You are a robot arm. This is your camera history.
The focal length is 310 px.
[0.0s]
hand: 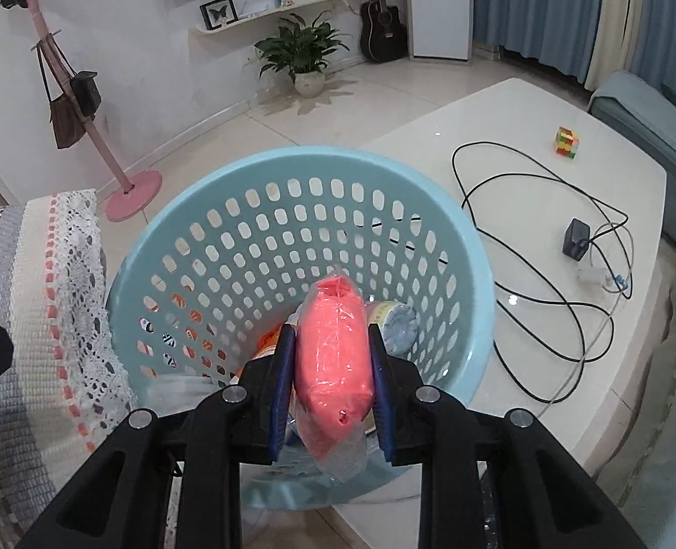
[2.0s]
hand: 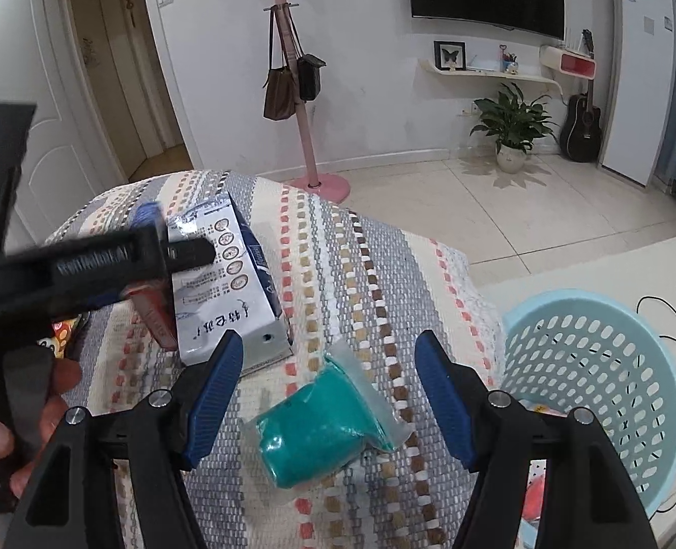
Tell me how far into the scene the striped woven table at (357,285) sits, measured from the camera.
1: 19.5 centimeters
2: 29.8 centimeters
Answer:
1: 19.5 centimeters
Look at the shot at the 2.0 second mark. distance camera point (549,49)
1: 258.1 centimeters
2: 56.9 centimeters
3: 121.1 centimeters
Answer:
3: 121.1 centimeters
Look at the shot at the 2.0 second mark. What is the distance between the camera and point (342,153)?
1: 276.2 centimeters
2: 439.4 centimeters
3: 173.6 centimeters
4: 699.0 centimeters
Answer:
3: 173.6 centimeters
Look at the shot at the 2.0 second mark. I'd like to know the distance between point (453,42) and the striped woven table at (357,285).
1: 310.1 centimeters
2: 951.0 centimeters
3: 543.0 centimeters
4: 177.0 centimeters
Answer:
4: 177.0 centimeters
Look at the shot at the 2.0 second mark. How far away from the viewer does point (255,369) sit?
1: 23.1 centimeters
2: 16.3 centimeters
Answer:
2: 16.3 centimeters
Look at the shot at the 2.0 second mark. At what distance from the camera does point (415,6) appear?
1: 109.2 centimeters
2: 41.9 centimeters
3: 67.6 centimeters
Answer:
1: 109.2 centimeters
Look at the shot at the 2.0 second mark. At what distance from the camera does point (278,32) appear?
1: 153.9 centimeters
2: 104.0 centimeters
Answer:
2: 104.0 centimeters
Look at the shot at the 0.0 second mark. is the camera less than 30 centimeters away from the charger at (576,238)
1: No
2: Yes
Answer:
1: No
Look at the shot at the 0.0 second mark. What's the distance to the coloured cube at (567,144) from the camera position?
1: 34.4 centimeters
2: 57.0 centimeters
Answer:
2: 57.0 centimeters
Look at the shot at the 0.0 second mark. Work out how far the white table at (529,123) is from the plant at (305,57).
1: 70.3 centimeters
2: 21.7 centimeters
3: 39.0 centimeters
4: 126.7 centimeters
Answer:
4: 126.7 centimeters
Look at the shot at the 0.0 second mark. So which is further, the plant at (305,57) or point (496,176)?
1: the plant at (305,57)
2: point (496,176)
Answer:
1: the plant at (305,57)
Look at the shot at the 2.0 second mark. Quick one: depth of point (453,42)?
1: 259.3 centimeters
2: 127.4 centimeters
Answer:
2: 127.4 centimeters
